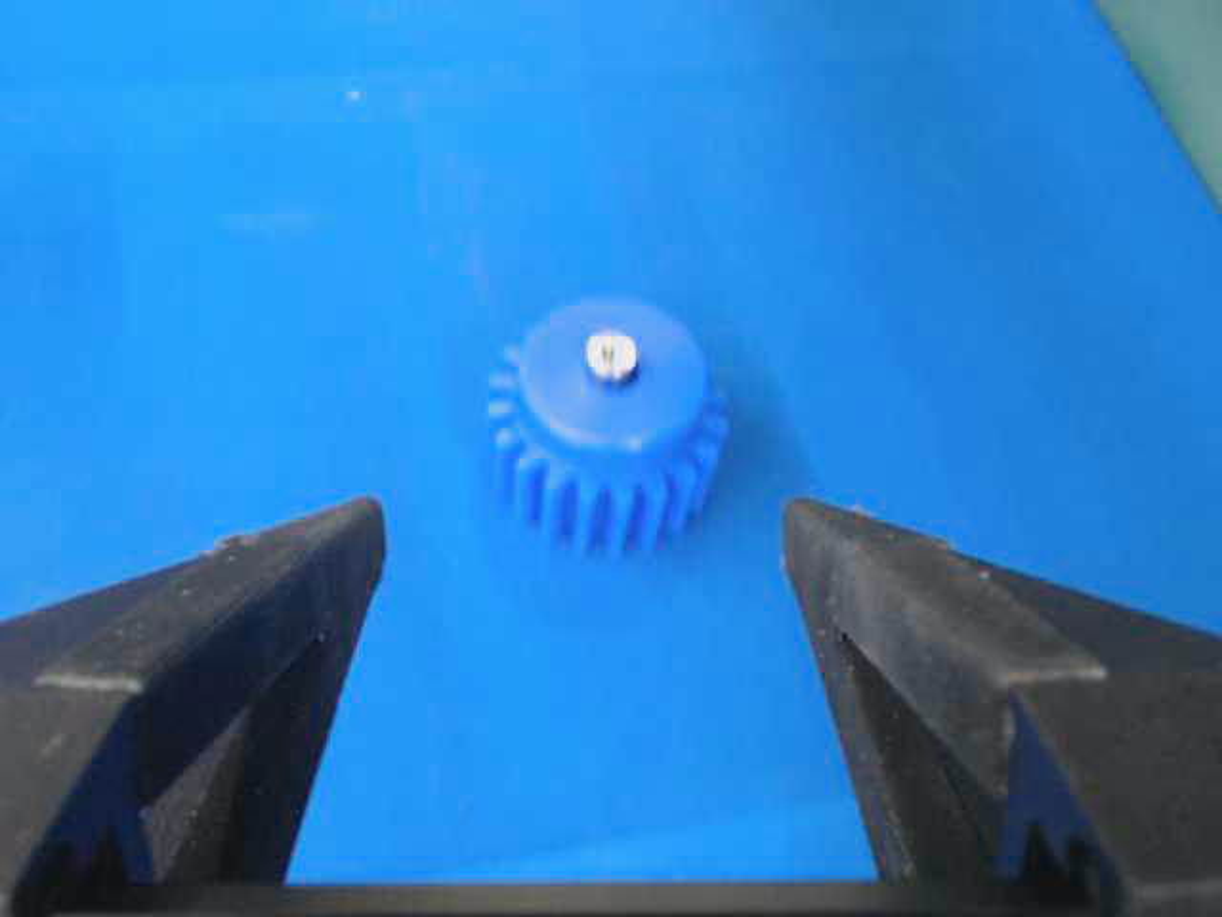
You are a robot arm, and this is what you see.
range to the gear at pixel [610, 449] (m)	0.30
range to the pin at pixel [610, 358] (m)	0.31
